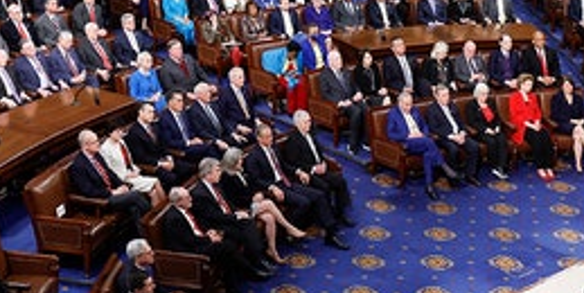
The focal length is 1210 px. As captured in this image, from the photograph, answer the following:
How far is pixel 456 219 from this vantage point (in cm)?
1179

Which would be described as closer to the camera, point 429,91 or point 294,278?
point 294,278

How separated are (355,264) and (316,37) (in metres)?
4.78

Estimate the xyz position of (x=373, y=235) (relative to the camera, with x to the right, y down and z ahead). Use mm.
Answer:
(754, 826, 11339)

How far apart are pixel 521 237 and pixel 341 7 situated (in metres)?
5.66

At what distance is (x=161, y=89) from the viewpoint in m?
13.4

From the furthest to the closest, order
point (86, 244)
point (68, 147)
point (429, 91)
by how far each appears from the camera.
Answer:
1. point (429, 91)
2. point (68, 147)
3. point (86, 244)

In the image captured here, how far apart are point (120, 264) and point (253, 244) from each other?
5.89 ft

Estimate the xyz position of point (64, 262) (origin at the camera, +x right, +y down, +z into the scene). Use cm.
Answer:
(-195, 99, 1039)

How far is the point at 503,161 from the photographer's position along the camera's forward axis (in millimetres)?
12864

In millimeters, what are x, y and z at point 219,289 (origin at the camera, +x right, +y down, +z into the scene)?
(-587, 1162, 9914)

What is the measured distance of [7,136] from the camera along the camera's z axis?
11289mm

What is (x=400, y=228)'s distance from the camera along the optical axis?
11.5 meters

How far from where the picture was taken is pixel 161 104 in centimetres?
1331

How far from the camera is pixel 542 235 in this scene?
11.4m

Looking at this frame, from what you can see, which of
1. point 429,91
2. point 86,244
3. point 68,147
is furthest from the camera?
point 429,91

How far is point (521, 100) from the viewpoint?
43.0 ft

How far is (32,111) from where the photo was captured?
12164 millimetres

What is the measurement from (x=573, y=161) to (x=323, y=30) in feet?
13.4

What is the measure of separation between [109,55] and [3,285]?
6.36 meters

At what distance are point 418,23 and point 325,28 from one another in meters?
1.48

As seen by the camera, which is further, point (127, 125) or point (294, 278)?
point (127, 125)
